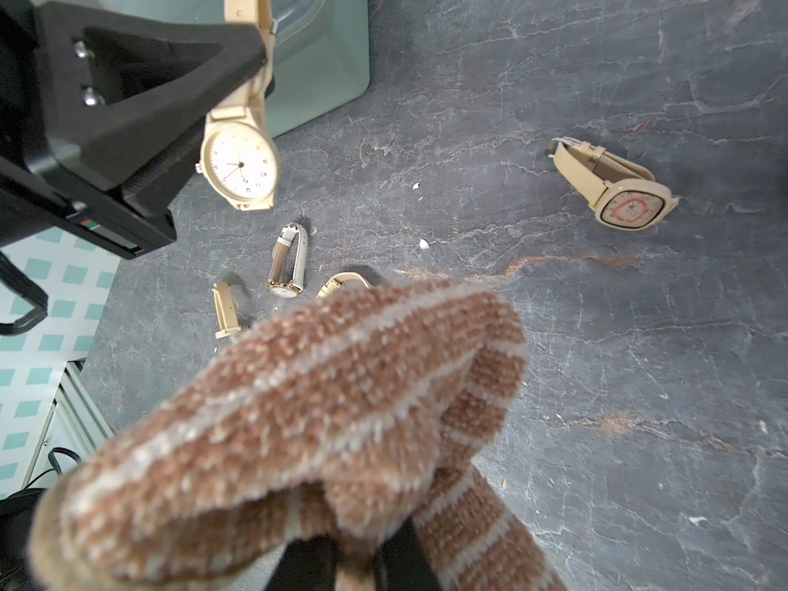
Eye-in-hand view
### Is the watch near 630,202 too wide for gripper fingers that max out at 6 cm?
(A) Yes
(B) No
B

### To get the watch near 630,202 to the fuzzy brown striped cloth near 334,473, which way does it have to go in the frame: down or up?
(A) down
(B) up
A

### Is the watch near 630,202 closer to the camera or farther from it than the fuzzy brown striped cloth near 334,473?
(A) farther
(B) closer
A

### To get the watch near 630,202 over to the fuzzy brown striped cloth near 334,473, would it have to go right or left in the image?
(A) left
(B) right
A

